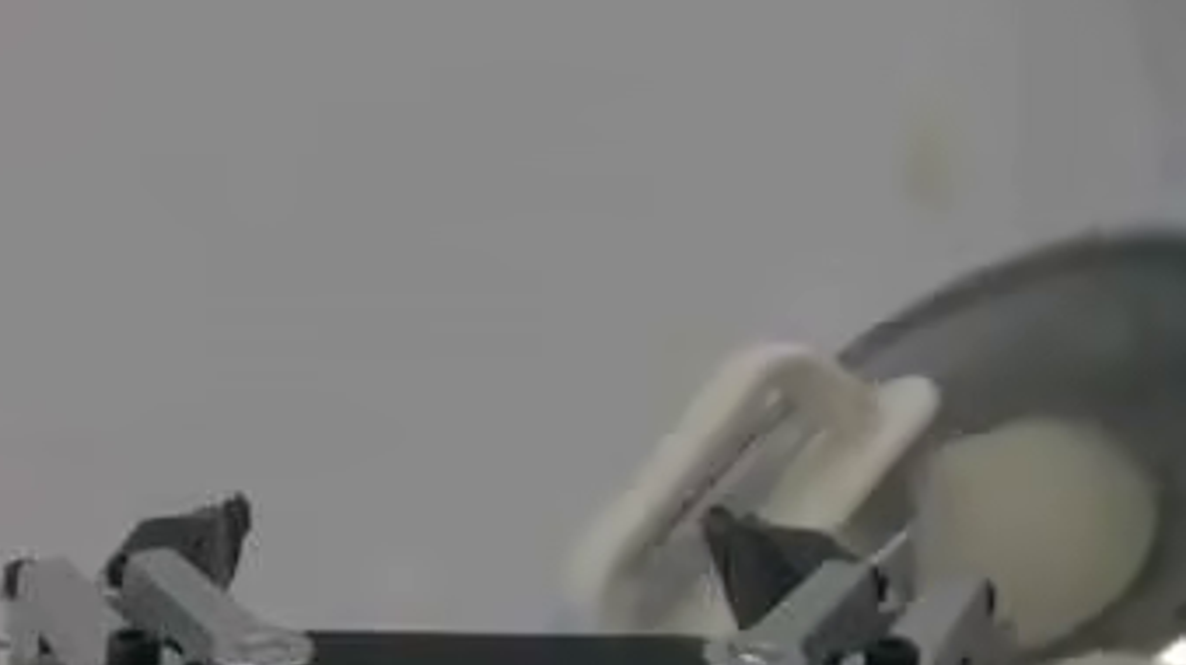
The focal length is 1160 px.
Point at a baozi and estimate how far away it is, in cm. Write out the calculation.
Location: (1037, 533)
Edges: (942, 448), (1124, 591)
Apparent size = √((1124 − 942)² + (591 − 448)²) = 231 px
Actual size ≈ 7.7 cm
Distance = focal length × actual size ÷ apparent size = 1160 × 7.7 ÷ 231 = 38.7 cm
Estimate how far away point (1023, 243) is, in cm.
76.3
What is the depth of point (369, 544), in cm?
64.4
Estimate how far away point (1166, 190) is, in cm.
79.7
